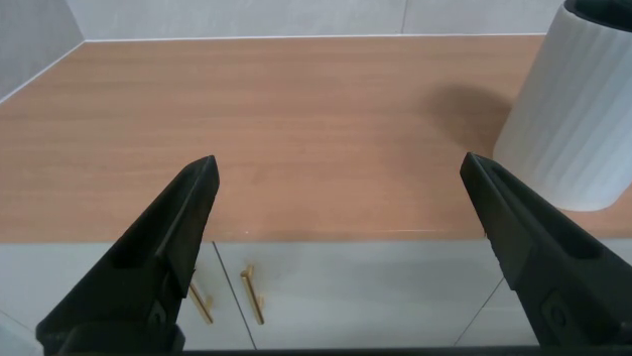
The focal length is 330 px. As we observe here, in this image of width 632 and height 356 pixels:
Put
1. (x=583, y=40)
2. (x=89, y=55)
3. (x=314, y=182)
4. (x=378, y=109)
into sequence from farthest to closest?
(x=89, y=55) → (x=378, y=109) → (x=314, y=182) → (x=583, y=40)

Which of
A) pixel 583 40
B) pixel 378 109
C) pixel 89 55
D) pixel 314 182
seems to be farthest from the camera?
pixel 89 55

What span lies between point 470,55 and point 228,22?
57.0 centimetres

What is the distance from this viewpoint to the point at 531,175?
39.1cm

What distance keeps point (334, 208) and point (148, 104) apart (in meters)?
0.41

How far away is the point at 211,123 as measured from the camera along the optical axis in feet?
1.76

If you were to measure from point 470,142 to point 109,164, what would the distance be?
53.8 centimetres

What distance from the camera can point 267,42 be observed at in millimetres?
781

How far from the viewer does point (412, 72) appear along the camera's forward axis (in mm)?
661

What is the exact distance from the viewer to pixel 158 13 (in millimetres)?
764

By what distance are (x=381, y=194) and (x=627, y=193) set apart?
1.066 ft

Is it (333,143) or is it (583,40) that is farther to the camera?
(333,143)

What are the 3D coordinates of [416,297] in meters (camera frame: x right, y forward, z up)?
(0.165, 0.522, -0.193)

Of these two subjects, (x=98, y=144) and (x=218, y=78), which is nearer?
(x=98, y=144)

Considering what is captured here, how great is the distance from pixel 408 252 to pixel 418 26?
0.62 metres

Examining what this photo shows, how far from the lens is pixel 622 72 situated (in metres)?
0.29

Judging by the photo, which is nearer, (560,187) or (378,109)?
(560,187)

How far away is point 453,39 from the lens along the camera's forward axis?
78.8cm

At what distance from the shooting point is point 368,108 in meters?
0.56

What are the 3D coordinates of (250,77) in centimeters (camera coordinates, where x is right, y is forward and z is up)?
(-13.0, 65.3, 20.3)

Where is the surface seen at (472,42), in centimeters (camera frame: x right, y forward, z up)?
(37.8, 77.1, 32.6)

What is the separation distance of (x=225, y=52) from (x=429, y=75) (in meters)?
0.45

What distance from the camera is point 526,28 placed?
79.7cm
